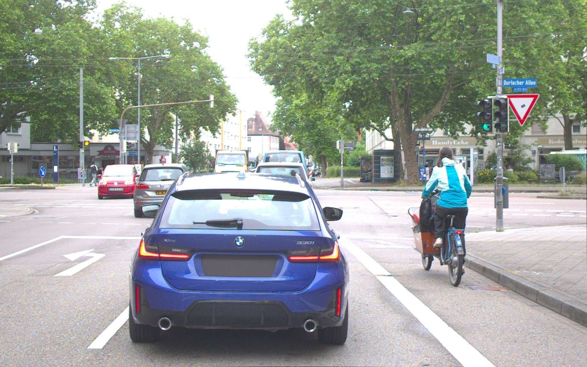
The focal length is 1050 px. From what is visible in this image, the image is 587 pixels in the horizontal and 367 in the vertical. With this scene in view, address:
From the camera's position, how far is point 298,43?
225 ft

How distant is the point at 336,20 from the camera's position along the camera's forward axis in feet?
218

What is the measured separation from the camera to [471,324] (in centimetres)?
1043

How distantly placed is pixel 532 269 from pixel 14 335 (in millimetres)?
7913

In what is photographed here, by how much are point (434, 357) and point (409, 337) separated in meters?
1.04

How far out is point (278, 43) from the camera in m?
69.1

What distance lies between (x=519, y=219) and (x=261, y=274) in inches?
898

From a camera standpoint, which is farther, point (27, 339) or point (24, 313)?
point (24, 313)

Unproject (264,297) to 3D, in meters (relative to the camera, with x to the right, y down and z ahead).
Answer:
(-0.20, 0.87, 7.77)

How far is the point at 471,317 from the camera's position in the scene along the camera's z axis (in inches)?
429

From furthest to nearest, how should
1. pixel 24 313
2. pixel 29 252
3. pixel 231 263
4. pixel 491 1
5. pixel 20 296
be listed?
1. pixel 491 1
2. pixel 29 252
3. pixel 20 296
4. pixel 24 313
5. pixel 231 263

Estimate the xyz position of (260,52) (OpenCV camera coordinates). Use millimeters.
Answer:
(-2075, -8533, 70606)

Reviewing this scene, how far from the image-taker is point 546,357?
855 centimetres

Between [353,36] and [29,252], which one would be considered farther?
[353,36]

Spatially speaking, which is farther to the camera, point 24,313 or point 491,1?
point 491,1

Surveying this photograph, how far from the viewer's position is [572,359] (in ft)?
28.0

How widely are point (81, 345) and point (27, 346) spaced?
1.65 ft

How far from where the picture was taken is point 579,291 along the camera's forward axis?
39.3 ft

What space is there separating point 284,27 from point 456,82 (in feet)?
40.2

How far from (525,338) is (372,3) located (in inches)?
2225

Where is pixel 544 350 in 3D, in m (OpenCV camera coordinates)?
(2.15, 1.44, 8.89)

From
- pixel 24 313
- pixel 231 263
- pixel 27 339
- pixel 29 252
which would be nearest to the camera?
pixel 231 263

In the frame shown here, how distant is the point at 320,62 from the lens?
218ft
